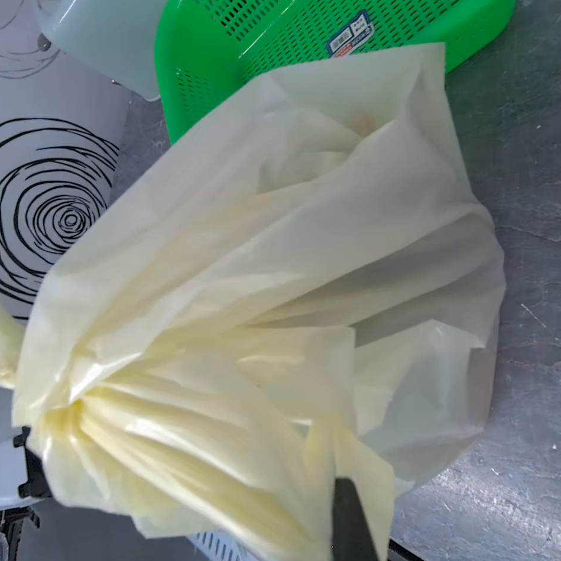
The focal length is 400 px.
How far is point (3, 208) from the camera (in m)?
0.607
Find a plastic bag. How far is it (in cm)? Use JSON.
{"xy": [191, 413], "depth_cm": 10.2}
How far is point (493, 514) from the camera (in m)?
0.318
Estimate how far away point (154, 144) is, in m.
0.607
